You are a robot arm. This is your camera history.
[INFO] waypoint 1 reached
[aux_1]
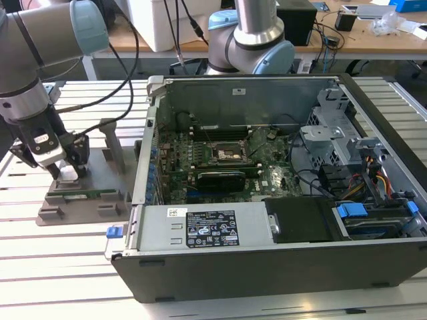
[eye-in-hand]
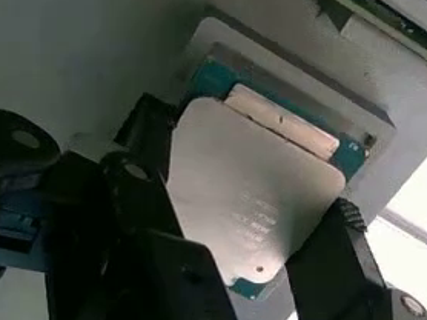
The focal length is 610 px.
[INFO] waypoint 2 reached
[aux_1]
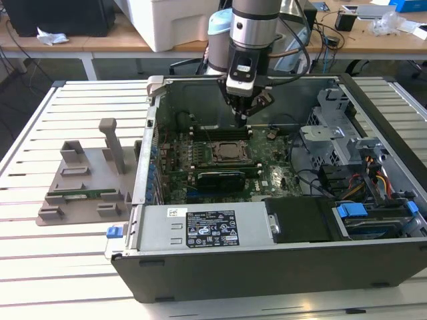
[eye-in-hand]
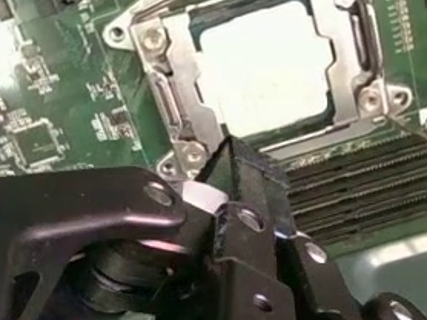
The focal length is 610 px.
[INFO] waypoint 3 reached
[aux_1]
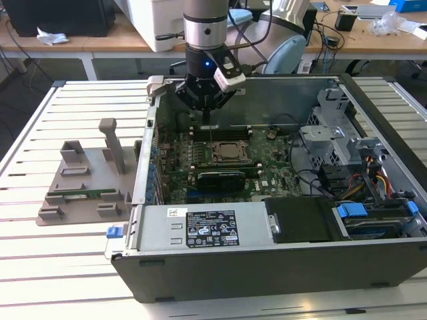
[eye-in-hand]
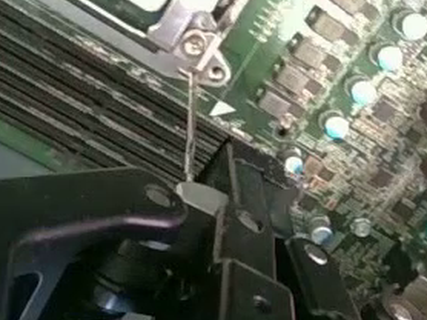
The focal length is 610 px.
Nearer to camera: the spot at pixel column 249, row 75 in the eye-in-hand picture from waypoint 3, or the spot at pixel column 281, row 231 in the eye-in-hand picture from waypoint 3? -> spot at pixel column 281, row 231 in the eye-in-hand picture from waypoint 3
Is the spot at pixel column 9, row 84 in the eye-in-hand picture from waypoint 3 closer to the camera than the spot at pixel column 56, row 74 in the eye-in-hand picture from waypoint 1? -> No
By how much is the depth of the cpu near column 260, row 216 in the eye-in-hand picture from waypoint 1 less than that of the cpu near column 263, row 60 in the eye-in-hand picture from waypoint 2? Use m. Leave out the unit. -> 0.072
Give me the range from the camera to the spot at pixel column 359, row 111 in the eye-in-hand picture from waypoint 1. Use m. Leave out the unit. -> 0.155
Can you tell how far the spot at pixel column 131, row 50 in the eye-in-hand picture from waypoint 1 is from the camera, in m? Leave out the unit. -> 0.161
